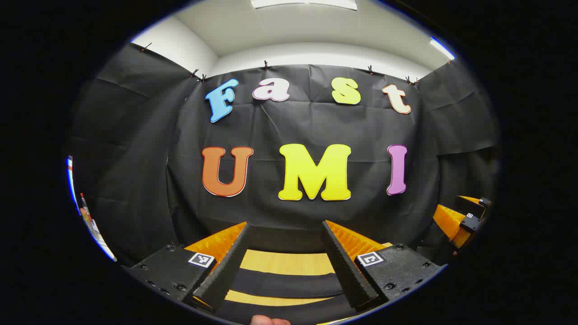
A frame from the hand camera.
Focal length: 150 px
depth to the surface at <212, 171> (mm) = 678
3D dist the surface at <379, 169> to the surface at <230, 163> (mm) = 740
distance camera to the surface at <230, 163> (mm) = 682
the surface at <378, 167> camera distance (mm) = 613
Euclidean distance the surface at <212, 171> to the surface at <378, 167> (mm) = 842
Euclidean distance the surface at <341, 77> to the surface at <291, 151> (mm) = 618
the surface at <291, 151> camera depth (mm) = 655
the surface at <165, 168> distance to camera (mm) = 665
